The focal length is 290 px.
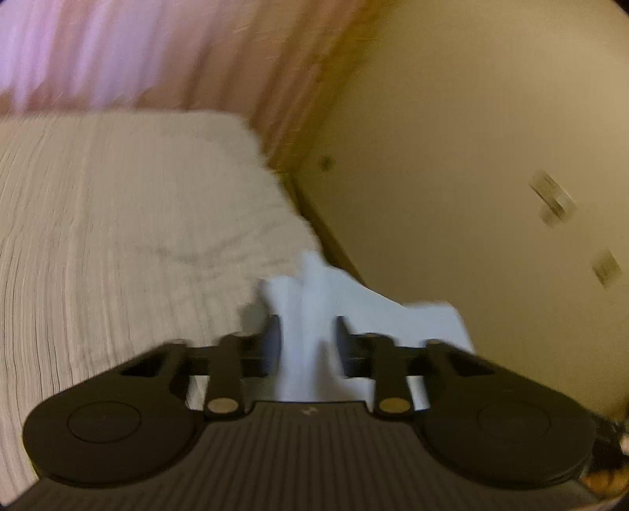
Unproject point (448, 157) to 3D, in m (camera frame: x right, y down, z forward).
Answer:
(0.594, -0.425, 1.100)

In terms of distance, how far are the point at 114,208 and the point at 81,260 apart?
0.132 meters

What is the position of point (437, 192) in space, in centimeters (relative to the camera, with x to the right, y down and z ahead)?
(55.5, -28.2, 116.3)

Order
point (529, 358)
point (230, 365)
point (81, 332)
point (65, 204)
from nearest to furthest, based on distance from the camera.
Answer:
1. point (230, 365)
2. point (81, 332)
3. point (65, 204)
4. point (529, 358)

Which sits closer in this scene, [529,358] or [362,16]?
[529,358]

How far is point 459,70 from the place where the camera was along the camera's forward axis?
3.175 feet

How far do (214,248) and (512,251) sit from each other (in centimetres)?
103.5

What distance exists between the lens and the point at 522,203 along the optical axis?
0.879 metres

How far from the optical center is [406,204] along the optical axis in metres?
1.299

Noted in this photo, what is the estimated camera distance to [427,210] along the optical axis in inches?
47.75

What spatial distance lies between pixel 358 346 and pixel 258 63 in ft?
4.946

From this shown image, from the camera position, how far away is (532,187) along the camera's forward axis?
0.839 m

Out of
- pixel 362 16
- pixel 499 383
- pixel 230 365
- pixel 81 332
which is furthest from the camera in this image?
pixel 362 16

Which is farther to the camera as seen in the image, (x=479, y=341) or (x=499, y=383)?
(x=479, y=341)

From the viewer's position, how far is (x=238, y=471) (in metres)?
0.043

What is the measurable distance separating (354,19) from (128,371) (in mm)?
1686

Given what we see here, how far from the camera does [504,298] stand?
0.962m

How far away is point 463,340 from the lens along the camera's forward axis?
1.005 feet

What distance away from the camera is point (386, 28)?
1.195 m

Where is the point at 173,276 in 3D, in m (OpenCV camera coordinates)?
(-0.205, 0.029, 0.418)

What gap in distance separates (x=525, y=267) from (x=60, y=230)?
1336 mm

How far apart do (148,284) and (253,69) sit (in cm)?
128.7

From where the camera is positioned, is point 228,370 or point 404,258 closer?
point 228,370
